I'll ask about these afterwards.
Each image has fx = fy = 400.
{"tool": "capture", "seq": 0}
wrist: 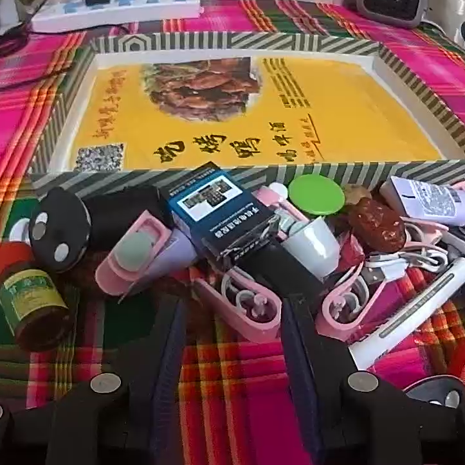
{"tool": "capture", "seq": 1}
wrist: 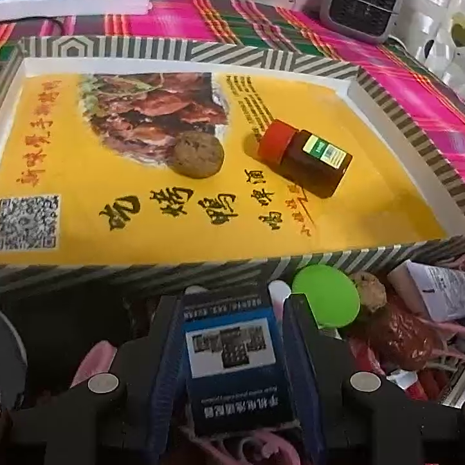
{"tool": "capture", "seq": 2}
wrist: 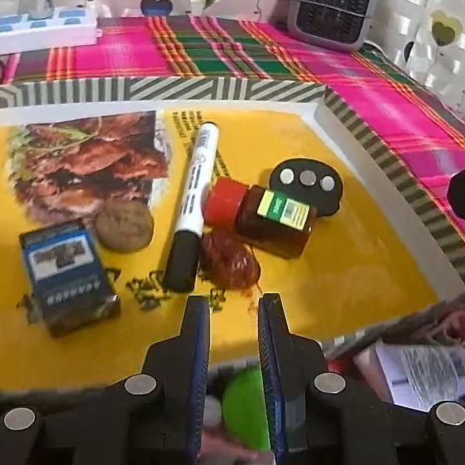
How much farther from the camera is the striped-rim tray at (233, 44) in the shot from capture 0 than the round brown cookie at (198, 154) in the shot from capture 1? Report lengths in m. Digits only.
0.173

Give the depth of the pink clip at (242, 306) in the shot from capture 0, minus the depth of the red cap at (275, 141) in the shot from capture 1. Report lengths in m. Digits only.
-0.052

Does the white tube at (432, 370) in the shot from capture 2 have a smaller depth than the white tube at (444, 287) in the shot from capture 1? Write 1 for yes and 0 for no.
1

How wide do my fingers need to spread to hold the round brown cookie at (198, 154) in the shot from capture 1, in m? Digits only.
0.031

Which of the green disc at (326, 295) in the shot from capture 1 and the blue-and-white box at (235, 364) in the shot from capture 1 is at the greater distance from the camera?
green disc

